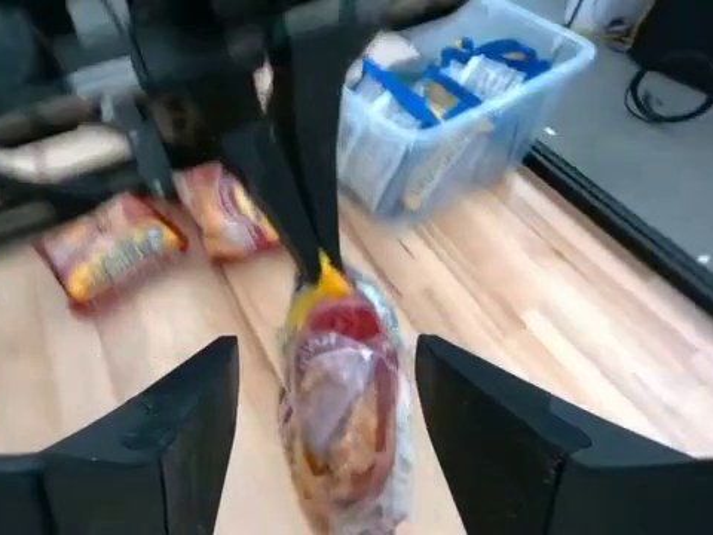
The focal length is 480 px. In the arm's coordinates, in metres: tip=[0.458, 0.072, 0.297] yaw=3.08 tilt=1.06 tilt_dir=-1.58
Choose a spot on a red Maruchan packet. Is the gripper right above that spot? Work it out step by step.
Red Maruchan packet: pixel (115, 245)
Going straight down, the gripper lands at: (336, 412)
Error right in the image ≈ -0.208 m
Error up in the image ≈ 0.275 m
Image right, in the arm's axes = (cos(yaw), sin(yaw)) = (cos(3.08), sin(3.08)) = (-0.998, 0.062)
Image up, in the arm's axes = (-sin(yaw), cos(yaw)) = (-0.062, -0.998)
Move = error right × image right + error up × image up = -0.208 × (-0.998, 0.062) + 0.275 × (-0.062, -0.998) = (0.191, -0.287) m
New position = tip + move = (0.458, 0.072) + (0.191, -0.287) = (0.649, -0.215) m
Distance to move = √(0.191² + (-0.287)²) = 0.345 m
Lined up (within 0.02 m)? 0.345 ≥ 0.02, so no
